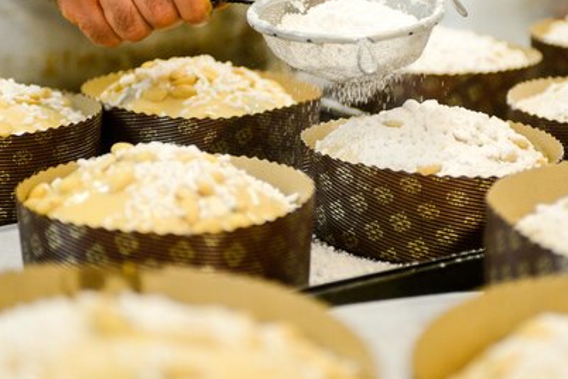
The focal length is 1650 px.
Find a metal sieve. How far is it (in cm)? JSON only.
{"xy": [342, 47], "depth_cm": 124.2}
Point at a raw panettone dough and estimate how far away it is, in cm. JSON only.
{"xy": [158, 191], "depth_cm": 109.5}
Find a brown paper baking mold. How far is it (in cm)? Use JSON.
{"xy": [182, 251], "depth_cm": 104.5}
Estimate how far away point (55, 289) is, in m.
0.96
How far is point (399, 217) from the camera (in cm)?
119.1
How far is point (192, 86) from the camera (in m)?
1.36
